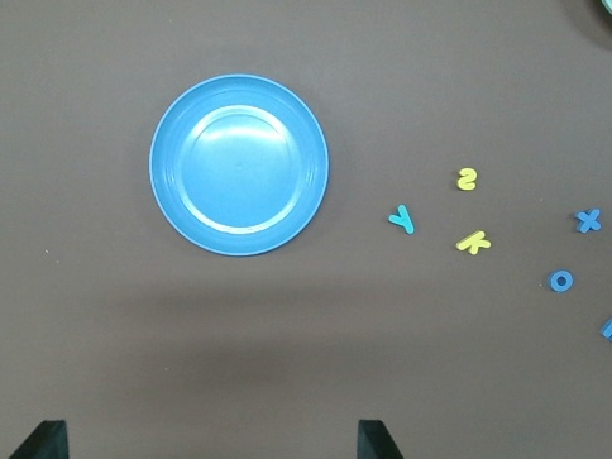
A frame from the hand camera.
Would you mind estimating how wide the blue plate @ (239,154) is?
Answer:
197 mm
